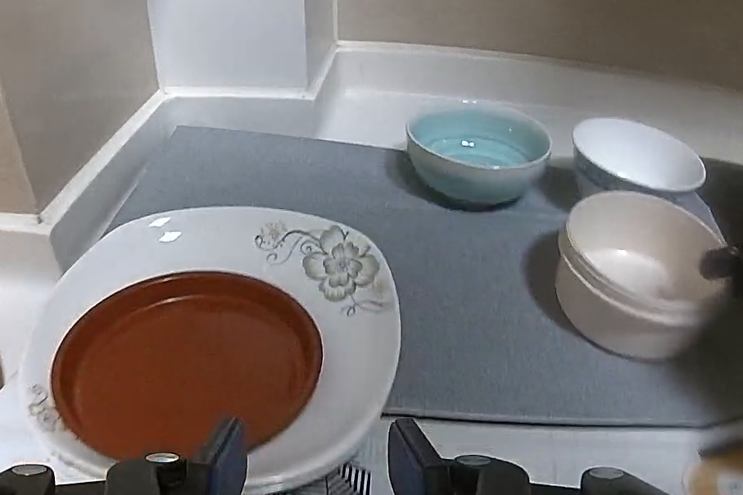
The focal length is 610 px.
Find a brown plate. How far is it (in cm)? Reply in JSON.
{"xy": [172, 356], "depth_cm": 34.9}
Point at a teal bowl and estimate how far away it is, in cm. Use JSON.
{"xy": [495, 145], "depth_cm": 52.1}
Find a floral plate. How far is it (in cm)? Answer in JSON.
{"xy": [340, 279], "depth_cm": 38.3}
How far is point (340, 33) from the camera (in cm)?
65.0
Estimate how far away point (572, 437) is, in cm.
31.5
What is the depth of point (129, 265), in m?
0.388
